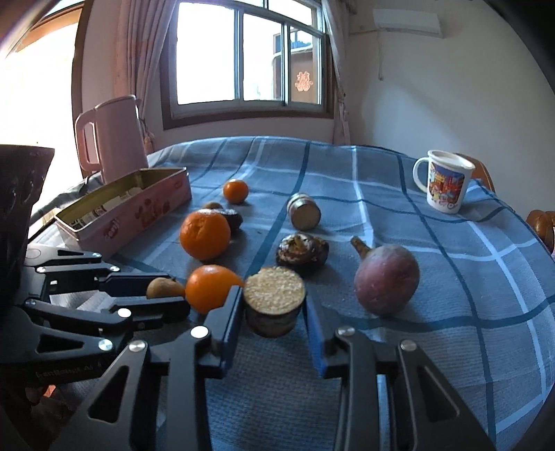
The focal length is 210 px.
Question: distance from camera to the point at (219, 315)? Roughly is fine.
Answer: ~0.09 m

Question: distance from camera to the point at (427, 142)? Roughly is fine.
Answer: ~1.66 m

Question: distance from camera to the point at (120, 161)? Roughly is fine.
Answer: ~0.40 m

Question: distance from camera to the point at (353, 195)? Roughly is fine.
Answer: ~0.31 m

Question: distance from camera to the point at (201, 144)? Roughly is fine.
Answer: ~0.49 m

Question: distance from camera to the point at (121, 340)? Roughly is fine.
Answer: ~0.08 m

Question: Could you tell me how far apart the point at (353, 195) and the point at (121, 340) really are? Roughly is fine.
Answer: ~0.33 m

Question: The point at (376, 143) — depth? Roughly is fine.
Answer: ~2.15 m

